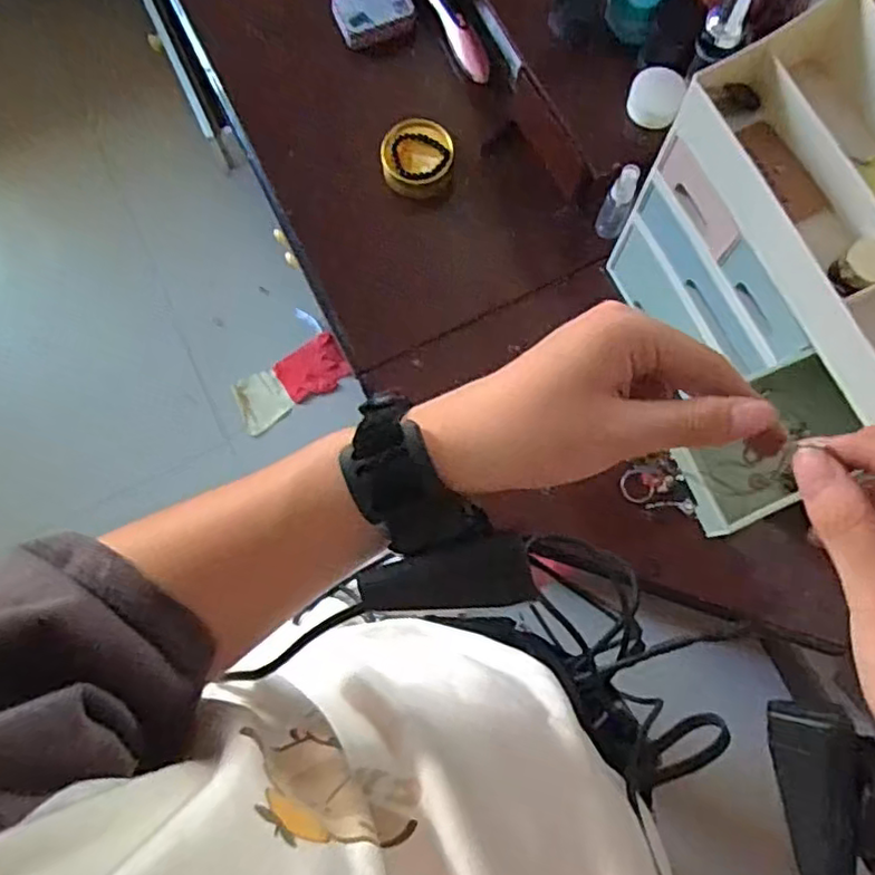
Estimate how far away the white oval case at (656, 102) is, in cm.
72.2
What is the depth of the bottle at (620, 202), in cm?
75.8
